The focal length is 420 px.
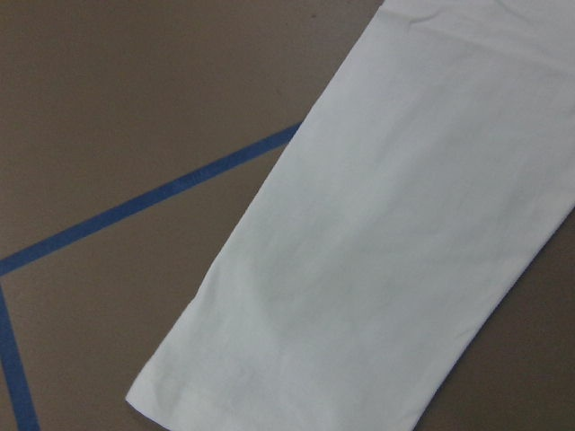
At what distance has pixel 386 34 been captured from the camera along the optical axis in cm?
28.6

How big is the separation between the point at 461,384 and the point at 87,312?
205 mm

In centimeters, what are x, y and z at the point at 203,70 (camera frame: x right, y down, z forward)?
(-5.9, -10.2, 29.0)

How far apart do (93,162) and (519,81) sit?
279mm

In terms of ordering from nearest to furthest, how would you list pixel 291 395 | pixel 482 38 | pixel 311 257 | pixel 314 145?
pixel 291 395 → pixel 311 257 → pixel 314 145 → pixel 482 38

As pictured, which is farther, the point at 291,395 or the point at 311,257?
the point at 311,257

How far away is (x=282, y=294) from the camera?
22.6cm

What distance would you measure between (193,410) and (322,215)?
123 millimetres

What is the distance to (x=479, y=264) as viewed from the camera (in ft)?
0.76

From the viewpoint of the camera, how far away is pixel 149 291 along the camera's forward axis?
0.778 ft

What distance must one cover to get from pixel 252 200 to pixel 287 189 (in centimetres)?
2.1

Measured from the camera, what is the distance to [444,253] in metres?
0.23

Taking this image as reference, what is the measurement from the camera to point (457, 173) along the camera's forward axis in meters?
0.25

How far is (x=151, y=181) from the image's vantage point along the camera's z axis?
0.26 metres

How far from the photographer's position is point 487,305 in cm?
22.5

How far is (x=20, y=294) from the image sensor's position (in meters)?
0.24

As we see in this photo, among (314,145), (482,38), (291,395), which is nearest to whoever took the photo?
(291,395)

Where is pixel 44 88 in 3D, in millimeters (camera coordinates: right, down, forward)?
(-168, -90, 288)

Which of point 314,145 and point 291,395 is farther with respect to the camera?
point 314,145

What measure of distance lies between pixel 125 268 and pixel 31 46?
189mm

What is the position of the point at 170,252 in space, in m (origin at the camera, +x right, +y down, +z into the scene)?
(-0.069, 0.020, 0.245)

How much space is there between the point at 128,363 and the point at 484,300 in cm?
19.4

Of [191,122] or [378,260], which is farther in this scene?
[191,122]
